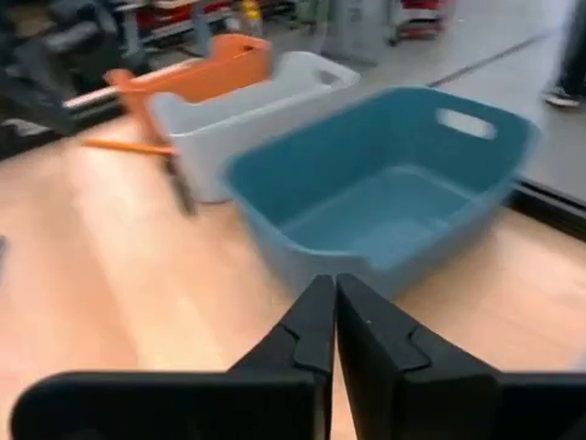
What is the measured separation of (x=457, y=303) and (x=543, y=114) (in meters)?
2.274

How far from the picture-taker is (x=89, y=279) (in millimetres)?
341

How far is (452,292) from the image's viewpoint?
27.0 centimetres

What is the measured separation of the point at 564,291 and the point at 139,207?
38.1 cm

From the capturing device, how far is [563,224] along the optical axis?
0.951 ft

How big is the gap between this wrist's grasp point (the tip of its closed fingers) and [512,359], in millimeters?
177

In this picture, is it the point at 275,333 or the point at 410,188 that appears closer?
the point at 275,333

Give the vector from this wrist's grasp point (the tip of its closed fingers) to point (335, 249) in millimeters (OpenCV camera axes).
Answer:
(23, 5, 209)

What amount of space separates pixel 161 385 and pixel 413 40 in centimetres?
374.6

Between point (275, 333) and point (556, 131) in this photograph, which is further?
point (556, 131)

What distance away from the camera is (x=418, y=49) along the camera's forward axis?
3.130 metres

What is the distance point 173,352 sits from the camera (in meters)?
0.269

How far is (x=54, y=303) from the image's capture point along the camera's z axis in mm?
323

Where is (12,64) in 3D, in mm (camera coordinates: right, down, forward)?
(-236, -131, 331)

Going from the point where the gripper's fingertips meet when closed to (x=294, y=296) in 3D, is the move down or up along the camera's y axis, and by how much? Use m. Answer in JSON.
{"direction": "down", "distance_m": 0.036}

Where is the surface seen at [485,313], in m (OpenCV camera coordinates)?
(0.124, 0.060, 0.253)

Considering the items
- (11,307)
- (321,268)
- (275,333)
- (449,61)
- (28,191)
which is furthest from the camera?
(449,61)

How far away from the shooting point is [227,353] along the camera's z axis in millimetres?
262

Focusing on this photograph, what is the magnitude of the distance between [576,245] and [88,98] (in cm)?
72.5

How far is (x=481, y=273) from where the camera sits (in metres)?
0.278

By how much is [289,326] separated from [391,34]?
12.044ft

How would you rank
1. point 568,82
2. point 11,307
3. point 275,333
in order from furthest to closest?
point 568,82 > point 11,307 > point 275,333

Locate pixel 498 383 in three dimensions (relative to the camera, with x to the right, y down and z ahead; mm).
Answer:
(18, 14, 35)

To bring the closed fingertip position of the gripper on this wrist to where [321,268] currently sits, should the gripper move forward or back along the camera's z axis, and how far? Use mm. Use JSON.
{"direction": "forward", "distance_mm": 110}

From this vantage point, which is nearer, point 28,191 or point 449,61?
point 28,191

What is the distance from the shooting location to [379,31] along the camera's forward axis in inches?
134.97

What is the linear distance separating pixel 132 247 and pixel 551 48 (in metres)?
3.296
